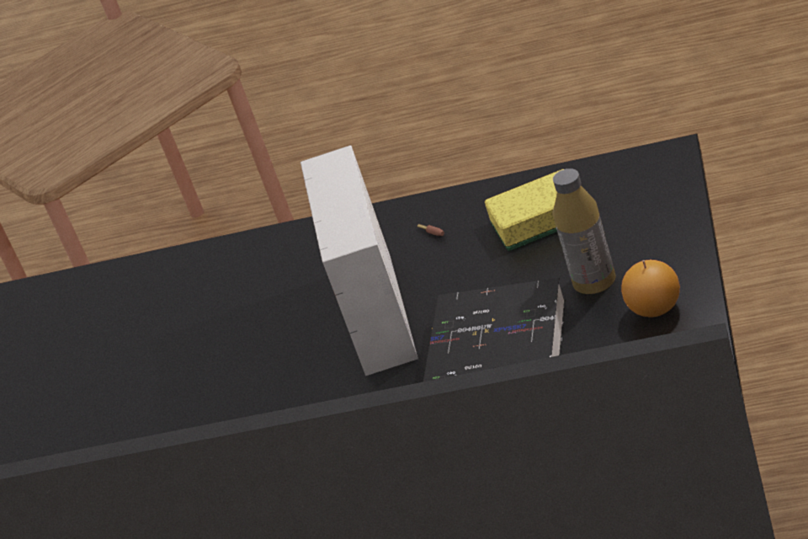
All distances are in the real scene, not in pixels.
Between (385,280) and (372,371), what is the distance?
126mm

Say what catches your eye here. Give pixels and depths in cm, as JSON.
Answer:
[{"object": "box", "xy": [358, 261], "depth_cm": 214.5}]

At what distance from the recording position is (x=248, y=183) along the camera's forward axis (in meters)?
3.866

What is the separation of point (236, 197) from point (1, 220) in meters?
0.537

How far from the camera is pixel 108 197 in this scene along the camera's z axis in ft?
13.033

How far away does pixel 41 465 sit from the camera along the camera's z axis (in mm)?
1748

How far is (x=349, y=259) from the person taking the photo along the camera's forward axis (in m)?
2.142

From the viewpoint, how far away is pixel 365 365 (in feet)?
7.303

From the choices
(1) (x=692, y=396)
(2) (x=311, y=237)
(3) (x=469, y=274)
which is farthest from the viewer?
(2) (x=311, y=237)

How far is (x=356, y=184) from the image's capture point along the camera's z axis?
2244 millimetres

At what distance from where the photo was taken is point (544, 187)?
237.3 centimetres

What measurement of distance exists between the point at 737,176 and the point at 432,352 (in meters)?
1.392

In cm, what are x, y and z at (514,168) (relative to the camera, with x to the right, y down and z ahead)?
(20.8, -18.9, 364.4)

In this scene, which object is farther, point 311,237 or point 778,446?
point 778,446

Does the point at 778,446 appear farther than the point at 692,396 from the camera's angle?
Yes

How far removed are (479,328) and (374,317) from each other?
0.390ft

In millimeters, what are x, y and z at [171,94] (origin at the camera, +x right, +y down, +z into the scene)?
(-393, -295, 3266)

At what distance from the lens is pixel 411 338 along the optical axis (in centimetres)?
224.6
